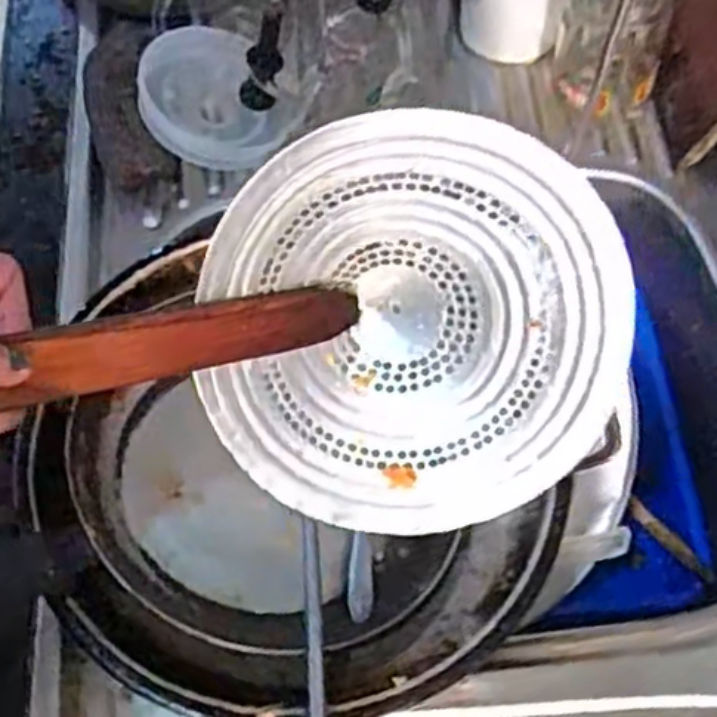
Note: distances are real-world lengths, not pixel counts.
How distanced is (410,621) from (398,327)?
6.82 inches

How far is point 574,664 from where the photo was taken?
526 mm

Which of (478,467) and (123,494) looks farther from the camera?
(123,494)

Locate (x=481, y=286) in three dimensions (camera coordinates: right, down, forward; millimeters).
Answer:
(59, -35, 461)

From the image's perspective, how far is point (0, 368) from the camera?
353 millimetres

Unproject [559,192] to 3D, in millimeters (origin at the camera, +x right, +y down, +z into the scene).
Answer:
(88, -73, 419)

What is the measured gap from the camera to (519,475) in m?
0.471

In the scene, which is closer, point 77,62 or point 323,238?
point 323,238

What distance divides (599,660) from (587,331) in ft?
0.651

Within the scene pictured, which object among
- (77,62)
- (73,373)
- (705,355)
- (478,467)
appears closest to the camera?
(73,373)

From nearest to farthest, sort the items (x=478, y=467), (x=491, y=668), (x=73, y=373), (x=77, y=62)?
(x=73, y=373)
(x=478, y=467)
(x=491, y=668)
(x=77, y=62)

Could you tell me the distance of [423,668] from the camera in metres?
0.497

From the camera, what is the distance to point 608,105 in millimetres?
691

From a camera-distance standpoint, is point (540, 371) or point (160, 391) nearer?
point (540, 371)

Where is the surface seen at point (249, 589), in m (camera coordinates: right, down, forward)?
(-0.064, 0.134, 0.543)

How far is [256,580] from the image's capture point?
21.50 inches

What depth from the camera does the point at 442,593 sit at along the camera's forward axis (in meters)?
0.542

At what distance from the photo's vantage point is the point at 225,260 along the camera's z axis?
42.9cm

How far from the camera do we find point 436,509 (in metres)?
0.479

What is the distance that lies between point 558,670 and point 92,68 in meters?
0.533

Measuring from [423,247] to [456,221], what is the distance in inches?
0.85

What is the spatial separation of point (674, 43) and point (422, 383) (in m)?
0.370

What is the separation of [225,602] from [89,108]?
0.391 m
